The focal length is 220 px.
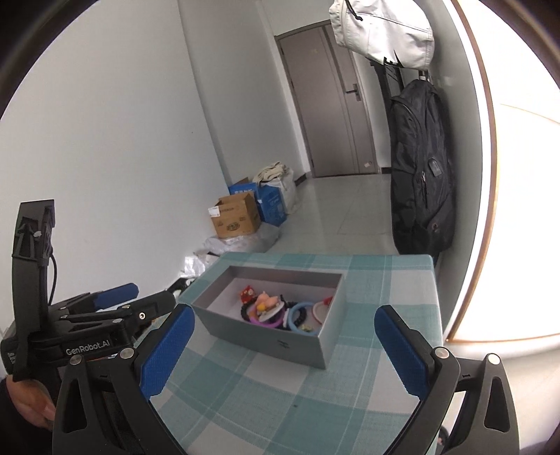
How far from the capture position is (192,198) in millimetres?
1227

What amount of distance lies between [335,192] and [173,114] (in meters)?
1.570

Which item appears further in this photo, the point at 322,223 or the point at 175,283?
the point at 322,223

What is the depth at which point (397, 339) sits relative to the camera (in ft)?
0.249

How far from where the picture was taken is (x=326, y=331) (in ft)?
0.638

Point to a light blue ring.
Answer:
(299, 315)

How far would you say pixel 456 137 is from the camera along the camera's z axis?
293 mm

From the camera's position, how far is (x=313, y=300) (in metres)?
0.290

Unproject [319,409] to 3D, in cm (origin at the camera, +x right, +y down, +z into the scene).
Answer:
(3.4, 16.3, 16.4)

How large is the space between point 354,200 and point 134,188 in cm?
161.6

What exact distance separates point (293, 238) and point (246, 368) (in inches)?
47.33

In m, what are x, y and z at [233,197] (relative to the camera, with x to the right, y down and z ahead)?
(-0.336, -0.293, 1.344)

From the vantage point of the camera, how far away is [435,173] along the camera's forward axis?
362 millimetres

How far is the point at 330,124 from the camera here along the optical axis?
7.256 ft

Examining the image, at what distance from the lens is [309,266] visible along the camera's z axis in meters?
0.390

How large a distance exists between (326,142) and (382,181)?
0.836 metres

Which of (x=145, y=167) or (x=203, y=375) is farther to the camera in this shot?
(x=145, y=167)
